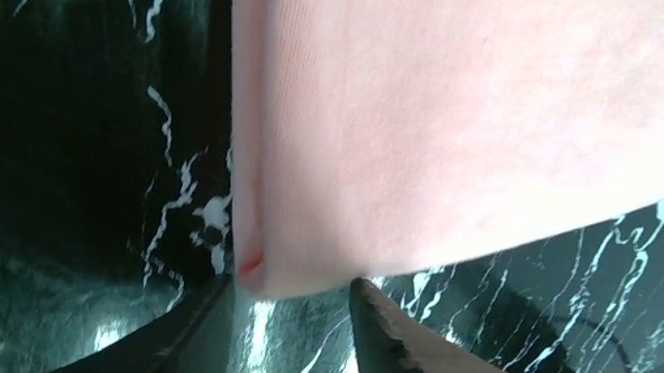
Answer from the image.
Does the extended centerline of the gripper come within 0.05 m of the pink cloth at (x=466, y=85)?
no
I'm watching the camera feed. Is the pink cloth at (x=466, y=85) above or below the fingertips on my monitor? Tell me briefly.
In the shot, the pink cloth at (x=466, y=85) is above the fingertips.
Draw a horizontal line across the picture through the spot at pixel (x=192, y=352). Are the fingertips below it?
No.
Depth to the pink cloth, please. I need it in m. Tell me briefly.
It's about 0.128 m away.
